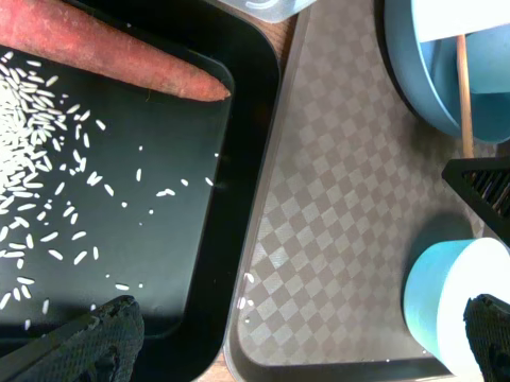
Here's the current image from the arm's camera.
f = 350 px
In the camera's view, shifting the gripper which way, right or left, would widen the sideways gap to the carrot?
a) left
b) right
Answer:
b
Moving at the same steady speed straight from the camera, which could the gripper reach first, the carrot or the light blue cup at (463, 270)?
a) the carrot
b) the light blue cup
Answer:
a
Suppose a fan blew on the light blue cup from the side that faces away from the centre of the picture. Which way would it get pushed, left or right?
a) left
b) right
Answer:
a
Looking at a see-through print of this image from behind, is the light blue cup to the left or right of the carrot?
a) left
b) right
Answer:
a
